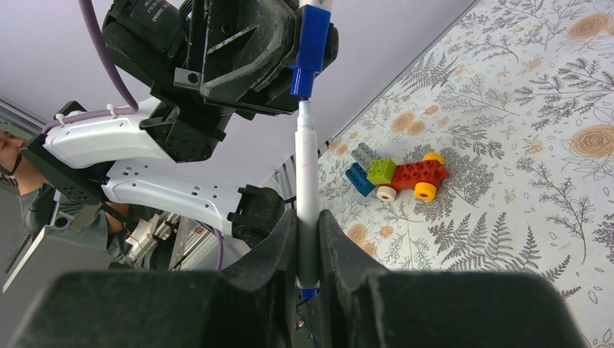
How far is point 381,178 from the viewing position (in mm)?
446

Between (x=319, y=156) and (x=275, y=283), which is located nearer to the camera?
(x=275, y=283)

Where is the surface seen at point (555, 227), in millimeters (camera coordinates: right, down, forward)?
(234, 47, 294)

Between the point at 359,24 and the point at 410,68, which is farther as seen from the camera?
the point at 359,24

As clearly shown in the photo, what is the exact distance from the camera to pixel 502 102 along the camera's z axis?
417 millimetres

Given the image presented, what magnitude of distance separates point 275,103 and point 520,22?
0.491 m

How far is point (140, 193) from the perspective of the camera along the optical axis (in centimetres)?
45.1

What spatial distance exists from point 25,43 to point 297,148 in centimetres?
70.2

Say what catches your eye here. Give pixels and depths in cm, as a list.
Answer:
- blue cap [313,40]: 11.8 cm
- white pen [307,188]: 12.8 cm

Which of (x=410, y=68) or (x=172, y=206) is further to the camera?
(x=410, y=68)

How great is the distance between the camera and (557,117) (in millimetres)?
351

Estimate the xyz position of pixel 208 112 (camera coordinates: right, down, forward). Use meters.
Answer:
(-0.096, -0.062, 0.297)

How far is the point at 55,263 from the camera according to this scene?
6.259 feet

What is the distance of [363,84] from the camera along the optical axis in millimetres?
742

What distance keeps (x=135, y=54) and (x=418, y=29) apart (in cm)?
63.9

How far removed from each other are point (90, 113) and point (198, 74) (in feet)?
0.906

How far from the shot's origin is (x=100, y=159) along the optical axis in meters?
0.391

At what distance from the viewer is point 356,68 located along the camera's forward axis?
0.719 m
